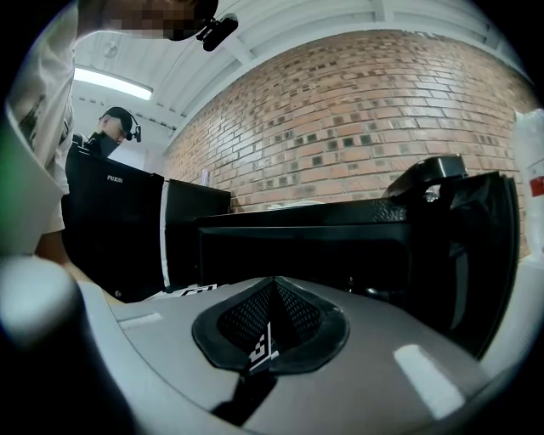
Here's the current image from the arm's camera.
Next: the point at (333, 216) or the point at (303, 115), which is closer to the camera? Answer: the point at (333, 216)
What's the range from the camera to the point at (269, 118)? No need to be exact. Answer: ~26in
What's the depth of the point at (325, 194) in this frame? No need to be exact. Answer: ~19in
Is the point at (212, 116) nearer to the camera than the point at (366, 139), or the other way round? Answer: the point at (366, 139)
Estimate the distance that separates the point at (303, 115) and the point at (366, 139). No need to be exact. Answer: ~13in
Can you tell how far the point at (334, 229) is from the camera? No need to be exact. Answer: ~4in
